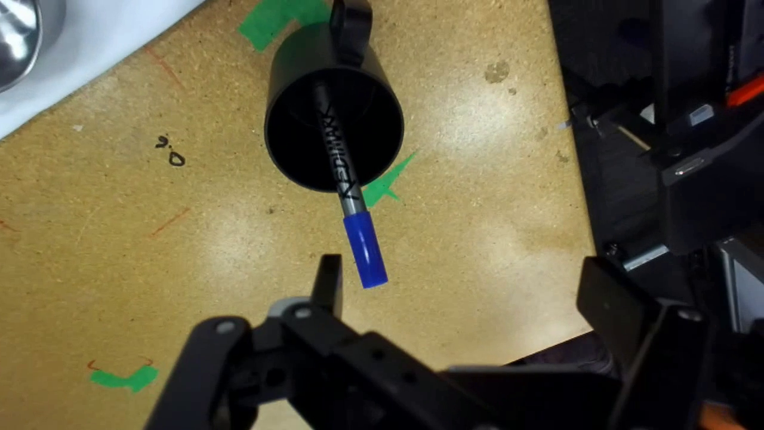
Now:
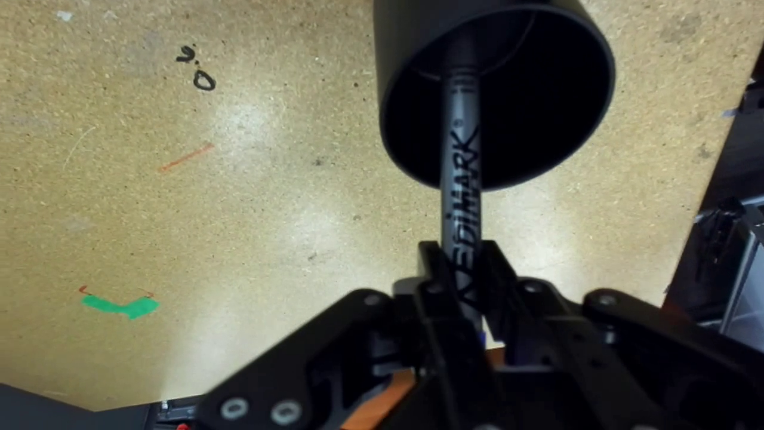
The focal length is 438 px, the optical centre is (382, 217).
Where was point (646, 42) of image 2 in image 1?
[478, 85]
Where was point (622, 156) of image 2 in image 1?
[502, 170]
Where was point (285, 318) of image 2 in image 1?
hidden
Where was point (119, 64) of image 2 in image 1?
[115, 156]
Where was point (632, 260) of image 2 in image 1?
[555, 261]
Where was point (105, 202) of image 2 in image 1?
[109, 271]
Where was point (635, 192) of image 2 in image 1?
[527, 198]
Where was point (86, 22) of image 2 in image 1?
[92, 130]
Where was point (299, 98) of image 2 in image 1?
[247, 161]
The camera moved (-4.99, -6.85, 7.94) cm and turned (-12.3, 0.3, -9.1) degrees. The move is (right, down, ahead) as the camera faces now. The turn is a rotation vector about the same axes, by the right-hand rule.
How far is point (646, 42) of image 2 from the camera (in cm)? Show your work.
Match in image 1: (478, 85)
Lens distortion: small
With the camera's turn undone = (478, 85) rotated by (12.3, -0.3, 9.1) degrees = (514, -7)
Parallax in x = 514 − 646 = -132 px
Pixels from centre = 514 − 382 = 132 px
Depth = (focal length × move right − pixels from centre × move ahead) ÷ parallax = (438 × (-4.99) − 132 × 7.94) ÷ (-132) = (-2185.62 − 1048.08) ÷ (-132) = -3233.7 ÷ (-132) = 24.5 cm
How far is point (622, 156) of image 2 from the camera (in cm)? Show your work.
Match in image 1: (502, 170)
Lens distortion: small
With the camera's turn undone = (502, 170) rotated by (12.3, -0.3, 9.1) degrees = (518, 92)
Parallax in x = 518 − 622 = -104 px
Pixels from centre = 518 − 382 = 136 px
Depth = (focal length × move right − pixels from centre × move ahead) ÷ parallax = (438 × (-4.99) − 136 × 7.94) ÷ (-104) = (-2185.62 − 1079.84) ÷ (-104) = -3265.46 ÷ (-104) = 31.4 cm
